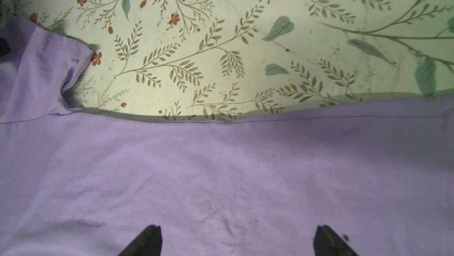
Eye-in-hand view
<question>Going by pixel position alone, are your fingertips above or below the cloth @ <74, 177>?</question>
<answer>below</answer>
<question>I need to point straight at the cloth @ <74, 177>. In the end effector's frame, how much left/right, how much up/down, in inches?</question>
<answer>left: 7.3, down: 2.8</answer>
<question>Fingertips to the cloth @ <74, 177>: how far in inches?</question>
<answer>9.1</answer>
